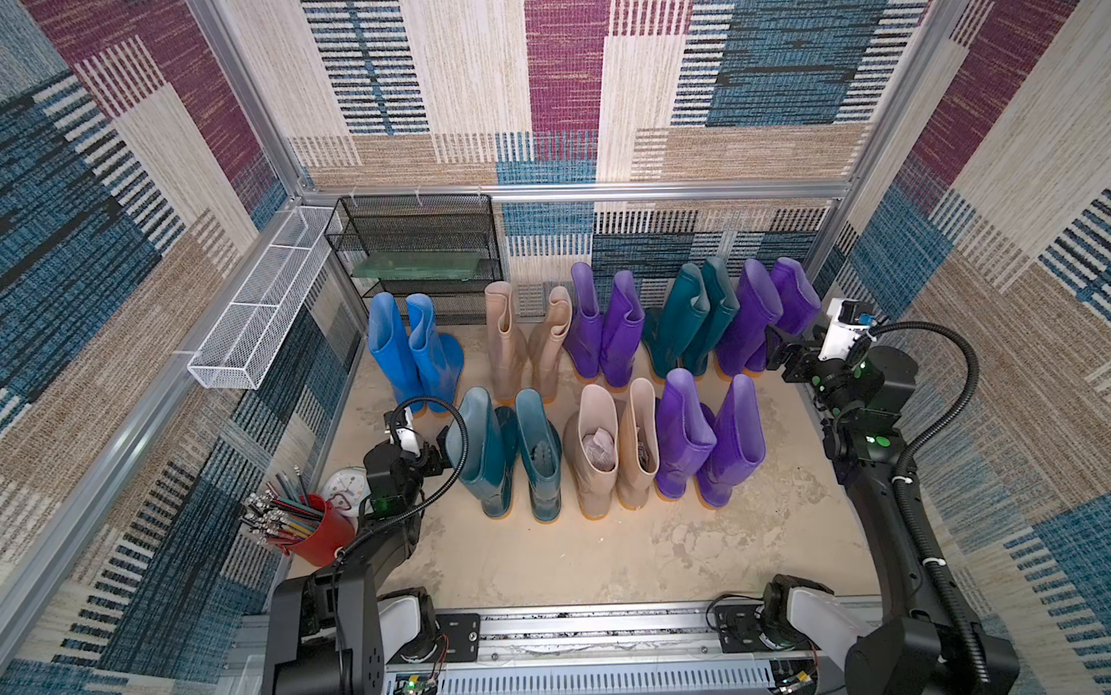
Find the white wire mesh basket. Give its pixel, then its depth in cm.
(243, 340), 73.0 cm
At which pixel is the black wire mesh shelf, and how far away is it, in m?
(446, 249), 1.096 m
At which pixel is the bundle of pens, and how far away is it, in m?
(276, 514), 0.695 m
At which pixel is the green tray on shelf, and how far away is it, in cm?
(380, 265), 99.7 cm
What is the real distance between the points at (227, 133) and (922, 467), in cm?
138.3
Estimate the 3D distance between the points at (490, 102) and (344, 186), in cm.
37.6
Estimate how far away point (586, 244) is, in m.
1.095
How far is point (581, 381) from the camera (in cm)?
108.5
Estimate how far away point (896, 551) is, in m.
0.454
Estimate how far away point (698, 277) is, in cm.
94.0
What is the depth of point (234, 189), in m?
0.777
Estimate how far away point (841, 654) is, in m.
0.515
